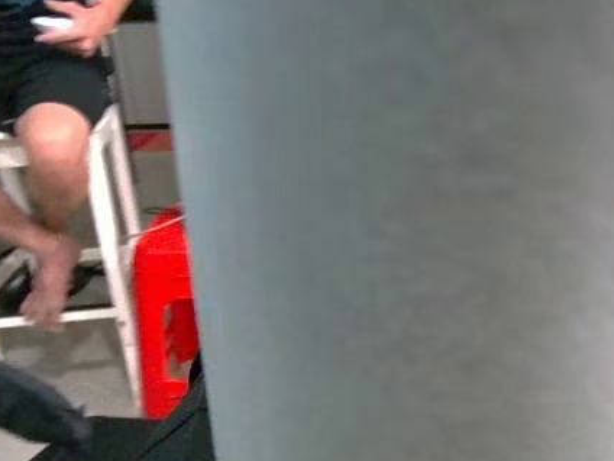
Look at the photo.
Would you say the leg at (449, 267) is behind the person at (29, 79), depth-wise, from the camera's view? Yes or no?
no
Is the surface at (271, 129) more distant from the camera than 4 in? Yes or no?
no
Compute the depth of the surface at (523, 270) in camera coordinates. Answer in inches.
1.8 in
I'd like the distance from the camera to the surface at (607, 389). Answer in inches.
1.9 in
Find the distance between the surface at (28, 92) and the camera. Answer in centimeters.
118.2 cm
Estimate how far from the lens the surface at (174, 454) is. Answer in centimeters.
6.9 cm
